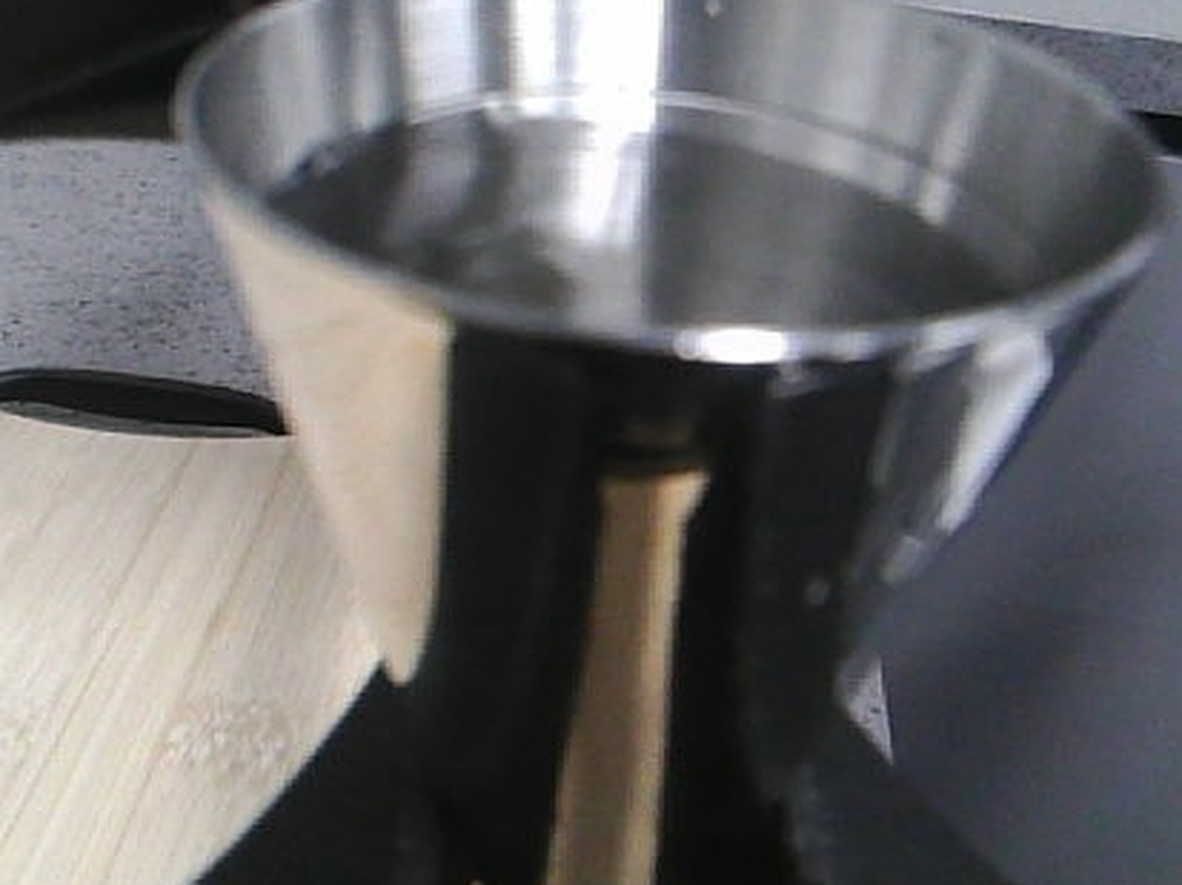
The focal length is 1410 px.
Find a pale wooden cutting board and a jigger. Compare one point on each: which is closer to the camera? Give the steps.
Pale wooden cutting board: pixel (7, 665), depth ≈ 23.7 cm
Jigger: pixel (668, 287), depth ≈ 11.6 cm
Compare the depths: 11.6 < 23.7
Answer: jigger
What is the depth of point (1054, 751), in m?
0.890
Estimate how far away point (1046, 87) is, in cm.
10.2
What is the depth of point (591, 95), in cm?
11.3
